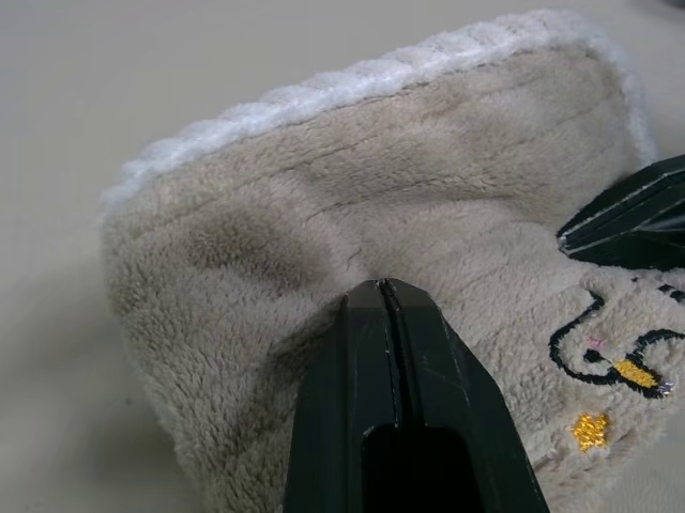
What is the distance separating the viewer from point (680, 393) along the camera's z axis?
0.088 meters

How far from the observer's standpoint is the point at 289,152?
0.099 m

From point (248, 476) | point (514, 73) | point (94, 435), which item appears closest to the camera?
point (248, 476)

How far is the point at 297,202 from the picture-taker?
9.8 centimetres

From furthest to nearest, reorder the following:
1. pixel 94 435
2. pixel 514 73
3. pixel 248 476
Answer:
1. pixel 514 73
2. pixel 94 435
3. pixel 248 476

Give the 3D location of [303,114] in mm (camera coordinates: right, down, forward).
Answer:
(-10, -36, 104)

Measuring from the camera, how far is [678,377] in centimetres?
8.9

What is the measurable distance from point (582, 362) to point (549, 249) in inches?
1.35

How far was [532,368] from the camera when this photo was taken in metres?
0.089

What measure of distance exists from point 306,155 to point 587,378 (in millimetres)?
79

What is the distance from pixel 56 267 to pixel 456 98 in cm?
13.1

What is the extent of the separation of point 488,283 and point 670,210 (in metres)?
0.054

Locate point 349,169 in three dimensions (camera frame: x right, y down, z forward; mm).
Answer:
(2, -22, 102)

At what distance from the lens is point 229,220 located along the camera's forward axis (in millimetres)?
91

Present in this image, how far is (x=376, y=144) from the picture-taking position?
102mm

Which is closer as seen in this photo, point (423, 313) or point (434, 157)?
point (423, 313)

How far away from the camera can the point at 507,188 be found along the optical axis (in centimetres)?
11.6

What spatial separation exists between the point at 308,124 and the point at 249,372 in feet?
0.194

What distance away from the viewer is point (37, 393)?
0.341ft

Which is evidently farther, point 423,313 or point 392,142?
point 392,142

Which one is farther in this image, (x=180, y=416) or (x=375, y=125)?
(x=375, y=125)

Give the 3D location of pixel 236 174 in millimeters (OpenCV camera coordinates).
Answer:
(-24, -19, 95)

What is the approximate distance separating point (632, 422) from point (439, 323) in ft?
0.162
